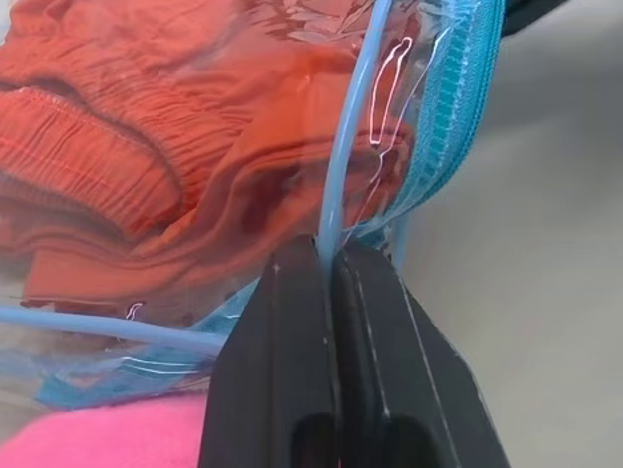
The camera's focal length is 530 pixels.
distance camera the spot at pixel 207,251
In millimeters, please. About 128 millimeters
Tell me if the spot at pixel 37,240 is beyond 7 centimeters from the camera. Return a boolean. True
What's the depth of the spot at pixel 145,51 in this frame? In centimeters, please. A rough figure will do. About 16 centimeters
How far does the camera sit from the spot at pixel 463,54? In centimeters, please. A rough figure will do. About 11 centimeters
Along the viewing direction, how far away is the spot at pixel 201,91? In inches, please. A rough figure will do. About 6 inches
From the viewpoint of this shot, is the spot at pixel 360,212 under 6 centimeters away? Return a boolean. False
